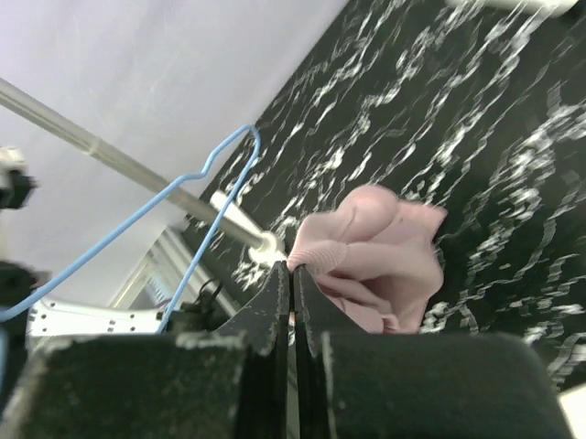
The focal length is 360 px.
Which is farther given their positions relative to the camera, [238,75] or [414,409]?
[238,75]

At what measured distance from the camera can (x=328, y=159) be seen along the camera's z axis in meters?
0.660

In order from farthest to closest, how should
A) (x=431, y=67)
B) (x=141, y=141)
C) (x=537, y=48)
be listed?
(x=141, y=141)
(x=431, y=67)
(x=537, y=48)

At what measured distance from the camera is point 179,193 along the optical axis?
0.458m

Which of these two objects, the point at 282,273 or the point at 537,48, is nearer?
the point at 282,273

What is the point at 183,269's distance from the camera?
2.465ft

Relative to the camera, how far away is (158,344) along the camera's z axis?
3.4cm

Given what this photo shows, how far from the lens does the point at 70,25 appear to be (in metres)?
0.518

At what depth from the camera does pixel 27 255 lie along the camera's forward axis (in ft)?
2.142

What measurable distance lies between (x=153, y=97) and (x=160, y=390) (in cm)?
70.7

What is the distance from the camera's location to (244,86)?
0.748 metres

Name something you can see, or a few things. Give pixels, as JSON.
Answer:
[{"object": "hanger", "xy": [202, 172]}]

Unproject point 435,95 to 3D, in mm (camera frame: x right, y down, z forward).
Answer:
(231, -213, 593)

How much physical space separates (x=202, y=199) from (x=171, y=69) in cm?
27.4

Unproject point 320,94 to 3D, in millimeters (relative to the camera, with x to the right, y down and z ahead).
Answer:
(47, -260, 723)

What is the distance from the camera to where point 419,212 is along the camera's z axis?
0.522 m

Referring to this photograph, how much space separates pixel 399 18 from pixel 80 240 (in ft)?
2.492

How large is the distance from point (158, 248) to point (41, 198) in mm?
256
